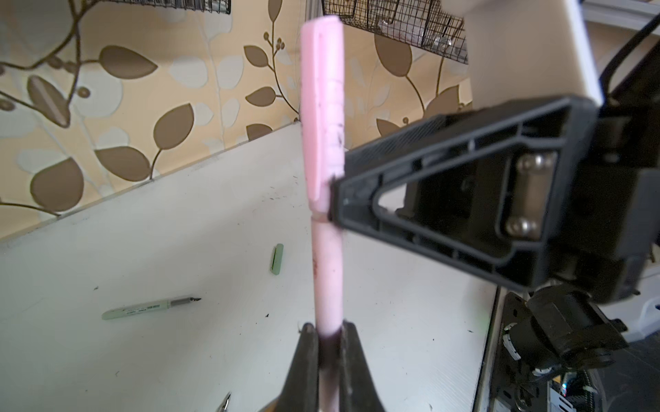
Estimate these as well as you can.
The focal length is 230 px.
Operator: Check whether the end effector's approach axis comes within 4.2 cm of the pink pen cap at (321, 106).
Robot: No
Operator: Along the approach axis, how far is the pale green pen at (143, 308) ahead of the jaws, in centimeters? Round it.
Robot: Something like 17 cm.
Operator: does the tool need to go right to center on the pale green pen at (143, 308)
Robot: No
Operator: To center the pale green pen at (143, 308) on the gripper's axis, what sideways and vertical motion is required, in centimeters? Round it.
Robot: You'd move 27 cm to the left and 19 cm down.
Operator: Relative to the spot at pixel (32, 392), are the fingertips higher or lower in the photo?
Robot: In the photo, the fingertips appear higher than the spot at pixel (32, 392).
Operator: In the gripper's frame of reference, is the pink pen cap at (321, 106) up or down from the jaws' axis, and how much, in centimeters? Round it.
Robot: The TCP, moving up or down in the tool frame to center on the pink pen cap at (321, 106), needs to go 8 cm up.
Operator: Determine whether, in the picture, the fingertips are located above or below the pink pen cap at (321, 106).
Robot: The fingertips appear below the pink pen cap at (321, 106) in the picture.
